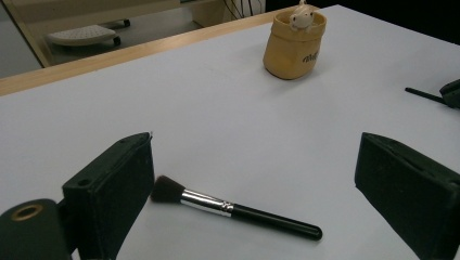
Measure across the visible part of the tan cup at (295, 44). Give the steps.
True size ~ 7.3 cm
Endpoints: (269, 38), (319, 50)
Apparent size = sqrt((319 - 269)**2 + (50 - 38)**2) = 51 px
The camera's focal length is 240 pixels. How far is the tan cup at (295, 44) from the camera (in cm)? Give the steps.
Depth = focal length * true size / apparent size = 240 * 7.3 / 51 = 34.4 cm
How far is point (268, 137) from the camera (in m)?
0.269
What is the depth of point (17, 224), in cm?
5.4
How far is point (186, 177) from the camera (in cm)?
22.8
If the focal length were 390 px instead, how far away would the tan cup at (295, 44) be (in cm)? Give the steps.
Depth = focal length * true size / apparent size = 390 * 7.3 / 51 = 55.8 cm
